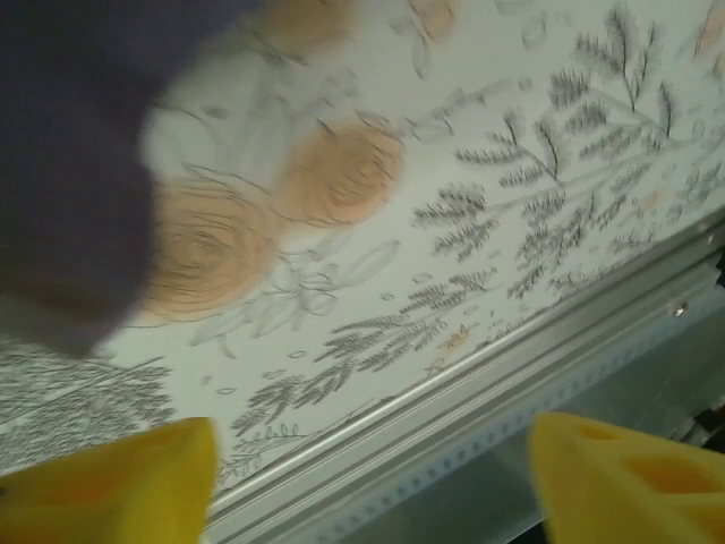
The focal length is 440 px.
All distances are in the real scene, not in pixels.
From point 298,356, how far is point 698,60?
15.6cm

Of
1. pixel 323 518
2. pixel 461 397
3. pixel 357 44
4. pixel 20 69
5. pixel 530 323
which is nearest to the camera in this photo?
pixel 20 69

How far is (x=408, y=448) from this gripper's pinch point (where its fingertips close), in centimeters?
15.7

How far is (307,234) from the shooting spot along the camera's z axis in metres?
0.113

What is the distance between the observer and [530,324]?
20.5 centimetres

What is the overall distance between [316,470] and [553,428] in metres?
0.150

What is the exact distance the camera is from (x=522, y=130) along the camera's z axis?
0.123 metres

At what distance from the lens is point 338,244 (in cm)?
12.0

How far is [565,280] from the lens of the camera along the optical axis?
191 millimetres

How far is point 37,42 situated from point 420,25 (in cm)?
6.8

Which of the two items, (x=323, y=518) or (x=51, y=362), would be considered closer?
(x=51, y=362)

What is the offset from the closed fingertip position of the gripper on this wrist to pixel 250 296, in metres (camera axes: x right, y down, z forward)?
(-0.033, -0.028, 0.024)

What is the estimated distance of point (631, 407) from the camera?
1.353 feet

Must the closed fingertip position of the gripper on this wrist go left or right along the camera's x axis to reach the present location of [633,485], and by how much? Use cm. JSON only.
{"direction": "right", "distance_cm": 3.6}

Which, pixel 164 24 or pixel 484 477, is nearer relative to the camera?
pixel 164 24

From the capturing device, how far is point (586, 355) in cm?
26.2

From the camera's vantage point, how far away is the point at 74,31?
6.7 cm

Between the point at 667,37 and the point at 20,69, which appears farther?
the point at 667,37

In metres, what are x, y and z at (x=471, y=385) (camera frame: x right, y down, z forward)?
(0.053, 0.056, 0.220)

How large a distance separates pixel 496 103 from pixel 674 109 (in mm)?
79

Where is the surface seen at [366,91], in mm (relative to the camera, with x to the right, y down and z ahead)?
(0, -39, 95)

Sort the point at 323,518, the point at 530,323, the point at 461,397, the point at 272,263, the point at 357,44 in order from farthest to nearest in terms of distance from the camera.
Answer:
the point at 323,518 → the point at 461,397 → the point at 530,323 → the point at 272,263 → the point at 357,44

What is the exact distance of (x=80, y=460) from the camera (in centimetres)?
7.1

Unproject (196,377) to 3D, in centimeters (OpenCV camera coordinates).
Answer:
(-5.0, 3.1, 12.9)

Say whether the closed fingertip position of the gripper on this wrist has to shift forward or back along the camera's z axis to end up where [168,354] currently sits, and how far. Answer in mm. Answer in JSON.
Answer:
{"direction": "forward", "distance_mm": 25}

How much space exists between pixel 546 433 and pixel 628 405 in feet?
1.280

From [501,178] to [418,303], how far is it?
50mm
